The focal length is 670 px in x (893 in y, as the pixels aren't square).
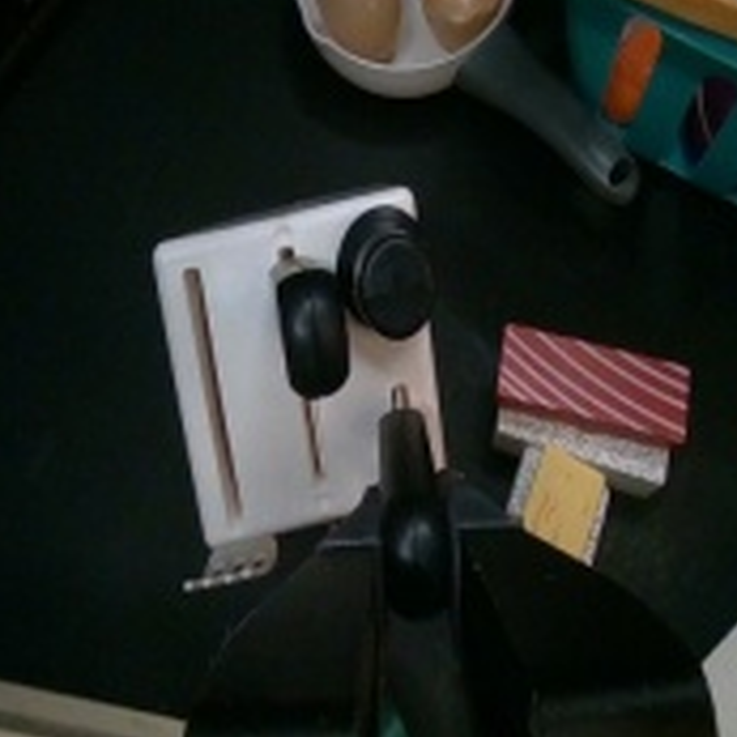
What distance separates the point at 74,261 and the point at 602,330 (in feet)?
0.79

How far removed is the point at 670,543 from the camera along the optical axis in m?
0.25

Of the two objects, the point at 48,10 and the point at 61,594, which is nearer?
the point at 61,594

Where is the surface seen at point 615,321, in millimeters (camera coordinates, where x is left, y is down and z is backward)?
(-105, -15, -280)

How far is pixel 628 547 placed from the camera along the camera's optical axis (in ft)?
0.84

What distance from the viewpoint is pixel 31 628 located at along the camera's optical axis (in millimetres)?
275

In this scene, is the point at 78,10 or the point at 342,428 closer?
the point at 342,428

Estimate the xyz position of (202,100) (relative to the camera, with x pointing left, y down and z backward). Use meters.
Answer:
(0.080, -0.098, -0.333)

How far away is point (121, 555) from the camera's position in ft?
0.91

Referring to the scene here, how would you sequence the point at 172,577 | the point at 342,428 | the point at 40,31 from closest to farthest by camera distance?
the point at 342,428 → the point at 172,577 → the point at 40,31

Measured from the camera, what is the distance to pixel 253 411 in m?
0.18

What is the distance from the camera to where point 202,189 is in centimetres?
31.9

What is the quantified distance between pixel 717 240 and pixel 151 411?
253mm

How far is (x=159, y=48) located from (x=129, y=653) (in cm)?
22.0

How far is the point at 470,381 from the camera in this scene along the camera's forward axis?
0.917ft

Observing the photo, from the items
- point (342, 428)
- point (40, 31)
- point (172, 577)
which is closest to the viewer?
point (342, 428)

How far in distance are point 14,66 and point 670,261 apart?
0.32m

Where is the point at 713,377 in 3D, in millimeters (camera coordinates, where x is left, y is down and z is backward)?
(-143, 3, -270)

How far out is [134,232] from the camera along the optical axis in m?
0.32

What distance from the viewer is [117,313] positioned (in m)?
0.31

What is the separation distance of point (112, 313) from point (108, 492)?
62mm

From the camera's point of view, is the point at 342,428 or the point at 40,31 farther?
the point at 40,31

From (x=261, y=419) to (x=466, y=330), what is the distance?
0.13m
